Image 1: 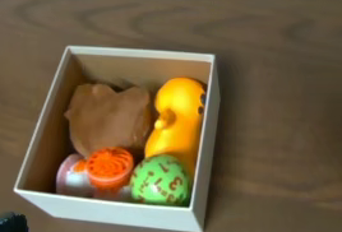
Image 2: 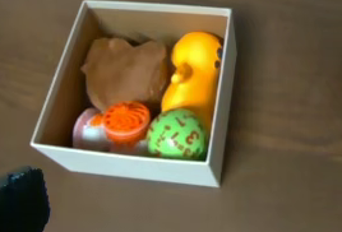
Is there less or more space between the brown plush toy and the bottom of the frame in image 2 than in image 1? more
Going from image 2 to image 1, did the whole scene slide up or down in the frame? down
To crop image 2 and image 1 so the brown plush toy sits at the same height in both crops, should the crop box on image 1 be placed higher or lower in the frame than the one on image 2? lower
